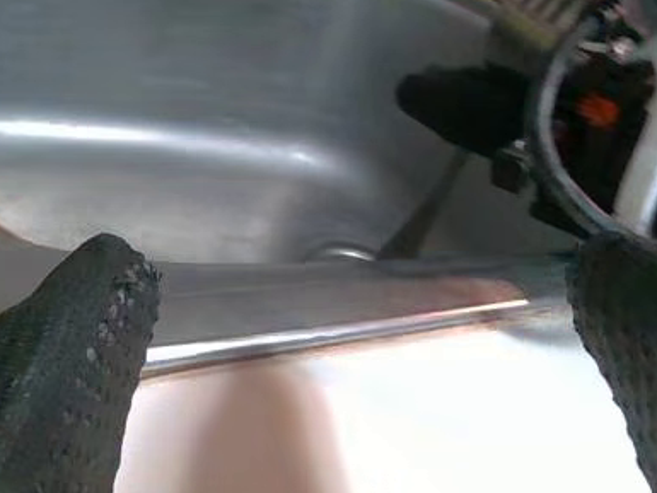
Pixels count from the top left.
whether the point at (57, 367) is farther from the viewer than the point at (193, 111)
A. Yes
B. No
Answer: B. No
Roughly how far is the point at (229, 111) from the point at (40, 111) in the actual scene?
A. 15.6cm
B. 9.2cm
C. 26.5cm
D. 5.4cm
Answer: A. 15.6cm
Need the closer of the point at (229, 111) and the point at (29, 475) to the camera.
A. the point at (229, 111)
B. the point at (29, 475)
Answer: B. the point at (29, 475)
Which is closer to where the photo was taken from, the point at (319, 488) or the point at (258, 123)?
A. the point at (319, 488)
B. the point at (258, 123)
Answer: A. the point at (319, 488)
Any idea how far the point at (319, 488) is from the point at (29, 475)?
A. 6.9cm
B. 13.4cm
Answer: A. 6.9cm
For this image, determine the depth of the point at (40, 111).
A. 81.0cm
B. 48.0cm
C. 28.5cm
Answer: B. 48.0cm
